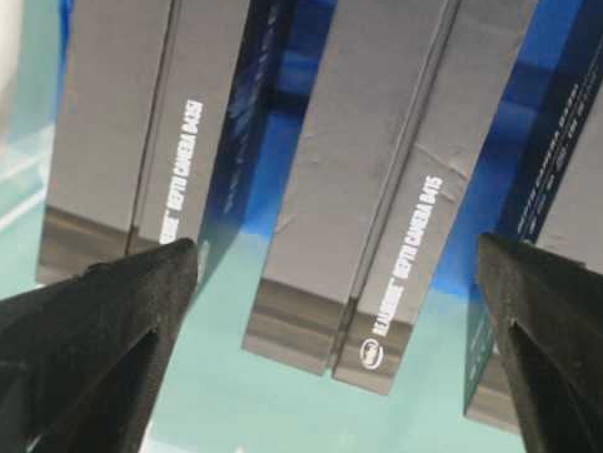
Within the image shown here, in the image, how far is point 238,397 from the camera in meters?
0.322

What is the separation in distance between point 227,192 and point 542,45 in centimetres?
13.4

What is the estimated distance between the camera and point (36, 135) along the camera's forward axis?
0.340 meters

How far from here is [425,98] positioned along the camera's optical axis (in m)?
0.240

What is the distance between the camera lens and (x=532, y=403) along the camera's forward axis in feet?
0.434

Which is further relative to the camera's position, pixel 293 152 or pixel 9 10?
pixel 293 152

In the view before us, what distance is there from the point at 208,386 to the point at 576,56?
18.3 cm

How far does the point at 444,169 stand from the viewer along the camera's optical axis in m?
0.248

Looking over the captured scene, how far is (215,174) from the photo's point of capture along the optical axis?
27.2cm

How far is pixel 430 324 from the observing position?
0.358 metres

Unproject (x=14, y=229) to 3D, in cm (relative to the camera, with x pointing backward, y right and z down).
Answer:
(-33.1, -11.5, 0.1)

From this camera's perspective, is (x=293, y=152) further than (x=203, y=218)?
Yes

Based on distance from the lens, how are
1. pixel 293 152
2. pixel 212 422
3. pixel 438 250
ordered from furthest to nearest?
pixel 293 152, pixel 212 422, pixel 438 250

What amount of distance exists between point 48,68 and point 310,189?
137mm

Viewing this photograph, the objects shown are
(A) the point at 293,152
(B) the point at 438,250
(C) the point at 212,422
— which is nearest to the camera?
(B) the point at 438,250

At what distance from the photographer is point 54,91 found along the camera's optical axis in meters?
0.341

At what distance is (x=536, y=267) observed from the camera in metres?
0.126

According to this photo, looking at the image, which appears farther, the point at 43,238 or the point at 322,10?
the point at 322,10

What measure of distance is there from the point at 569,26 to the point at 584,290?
220mm

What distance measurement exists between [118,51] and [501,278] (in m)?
0.159

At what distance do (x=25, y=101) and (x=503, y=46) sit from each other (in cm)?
18.8

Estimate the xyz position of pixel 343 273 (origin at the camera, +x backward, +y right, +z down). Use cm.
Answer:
(-26.6, 1.4, 1.5)

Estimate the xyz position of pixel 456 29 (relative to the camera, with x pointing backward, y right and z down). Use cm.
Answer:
(-23.1, 4.4, -5.6)
